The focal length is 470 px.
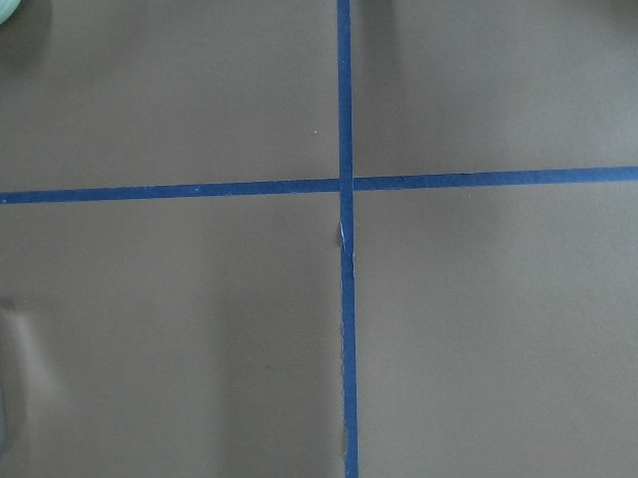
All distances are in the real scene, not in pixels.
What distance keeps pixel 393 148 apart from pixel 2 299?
0.34 metres

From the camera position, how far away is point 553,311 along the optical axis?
1.094ft

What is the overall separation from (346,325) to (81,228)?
0.23 meters

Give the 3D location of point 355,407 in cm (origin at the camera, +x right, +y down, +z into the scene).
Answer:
(2.7, 12.6, 35.0)

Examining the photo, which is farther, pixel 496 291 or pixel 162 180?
pixel 162 180

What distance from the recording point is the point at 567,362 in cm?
33.1

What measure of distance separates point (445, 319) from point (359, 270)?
0.07 meters

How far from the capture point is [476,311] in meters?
0.34

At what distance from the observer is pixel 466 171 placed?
344mm

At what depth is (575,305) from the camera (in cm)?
33.2

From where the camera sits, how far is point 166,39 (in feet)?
1.24

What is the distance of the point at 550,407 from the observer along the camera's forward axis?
0.33m

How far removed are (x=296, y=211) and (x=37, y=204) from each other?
218 mm

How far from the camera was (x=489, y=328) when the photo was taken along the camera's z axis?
0.34 metres

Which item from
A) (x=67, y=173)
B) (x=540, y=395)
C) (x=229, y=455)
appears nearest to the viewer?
(x=540, y=395)

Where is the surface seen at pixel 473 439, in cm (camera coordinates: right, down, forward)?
(11.2, 14.5, 33.8)

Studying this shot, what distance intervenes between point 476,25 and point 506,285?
19.3cm

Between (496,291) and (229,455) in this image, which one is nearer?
(496,291)

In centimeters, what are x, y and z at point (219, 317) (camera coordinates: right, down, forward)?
(-7.7, 6.1, 36.6)

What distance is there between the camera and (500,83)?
0.34m

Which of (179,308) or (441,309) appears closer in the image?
(441,309)

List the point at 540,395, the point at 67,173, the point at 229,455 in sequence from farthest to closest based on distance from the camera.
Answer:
the point at 67,173 > the point at 229,455 > the point at 540,395

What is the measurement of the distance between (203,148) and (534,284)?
0.883 feet
